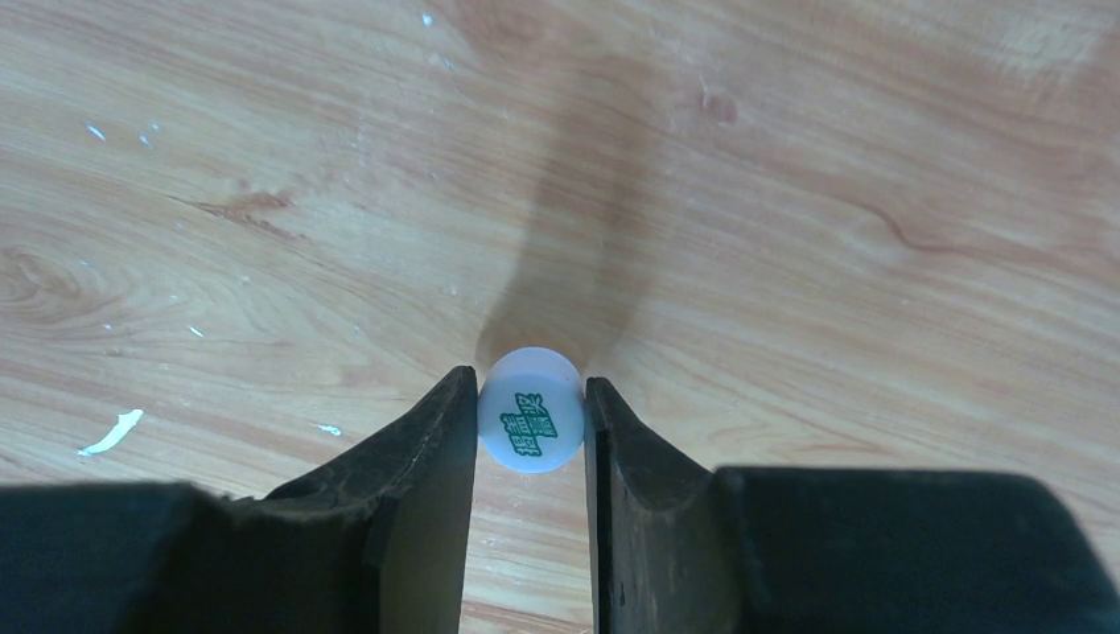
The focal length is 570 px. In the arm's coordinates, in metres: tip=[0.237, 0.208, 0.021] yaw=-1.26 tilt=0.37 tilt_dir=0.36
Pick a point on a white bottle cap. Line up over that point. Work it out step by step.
White bottle cap: pixel (532, 420)
Spot straight below the gripper: (531, 382)
Offset right in the picture ≈ 0.001 m
Offset up in the picture ≈ -0.001 m
Picture right, in the arm's axes = (cos(yaw), sin(yaw)) = (cos(-1.26), sin(-1.26)) = (0.306, -0.952)
Picture up, in the arm's axes = (-sin(yaw), cos(yaw)) = (0.952, 0.306)
Move = offset right × picture right + offset up × picture up = 0.001 × (0.306, -0.952) + (-0.001) × (0.952, 0.306) = (-0.001, -0.001) m
Goal = tip + move = (0.237, 0.208) + (-0.001, -0.001) = (0.236, 0.207) m
Length of the move = √((-0.001)² + (-0.001)²) = 0.001 m
Lined up to begin with (within 0.02 m)? 0.001 < 0.02, so yes
